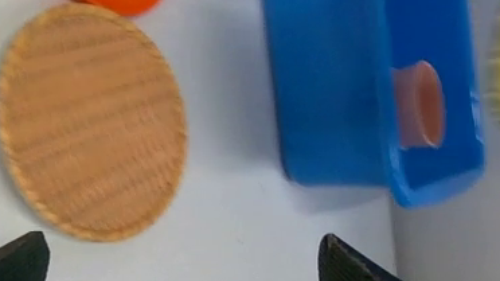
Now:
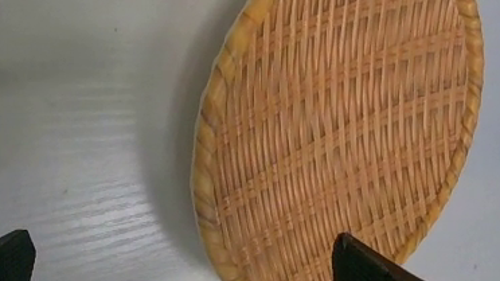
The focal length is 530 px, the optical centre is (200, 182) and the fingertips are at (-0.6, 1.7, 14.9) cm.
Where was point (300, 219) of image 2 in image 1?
[80, 179]
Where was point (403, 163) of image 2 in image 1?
[146, 147]
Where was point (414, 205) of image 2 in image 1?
[162, 174]
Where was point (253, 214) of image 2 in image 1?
[45, 169]
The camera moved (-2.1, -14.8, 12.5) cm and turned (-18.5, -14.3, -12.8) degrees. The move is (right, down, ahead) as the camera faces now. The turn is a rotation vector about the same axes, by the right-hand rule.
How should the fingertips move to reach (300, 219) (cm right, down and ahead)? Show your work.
Match in image 1: (80, 179)
Lens distortion: small
Without the rotation = (80, 179) rotated by (18.5, 14.3, 12.8) degrees = (235, -9)
Disparity in y = -9 − 219 = -228 px
Pixels from centre = -9 − 182 = -191 px
Depth = (focal length × move down − pixels from centre × move ahead) / disparity = (530 × (-14.8) − (-191) × 12.5) / (-228) = (-7844 − (-2387.5)) / (-228) = -5456.5 / (-228) = 23.9 cm
Right of the camera = (x − centre x) × depth / focal length = (300 − 200) × 23.9 / 530 = 4.5 cm
Down from the camera = (y − centre y) × depth / focal length = (219 − 182) × 23.9 / 530 = 1.7 cm
Offset = (right, down, depth) − fingertips = (4.5, 1.7, 23.9) − (-0.6, 1.7, 14.9) = (5.1, 0.0, 9.0) cm
Between the fingers? no
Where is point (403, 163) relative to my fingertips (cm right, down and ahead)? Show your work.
Match in image 1: (146, 147)
Lens distortion: small
Without the rotation = (146, 147) rotated by (18.5, 14.3, 12.8) degrees = (311, -32)
Disparity in y = -32 − 163 = -195 px
Pixels from centre = -32 − 182 = -214 px
Depth = (focal length × move down − pixels from centre × move ahead) / disparity = (530 × (-14.8) − (-214) × 12.5) / (-195) = (-7844 − (-2675)) / (-195) = -5169 / (-195) = 26.5 cm
Right of the camera = (x − centre x) × depth / focal length = (403 − 200) × 26.5 / 530 = 10.2 cm
Down from the camera = (y − centre y) × depth / focal length = (163 − 182) × 26.5 / 530 = -0.9 cm
Offset = (right, down, depth) − fingertips = (10.2, -0.9, 26.5) − (-0.6, 1.7, 14.9) = (10.8, -2.6, 11.6) cm
Between the fingers? no
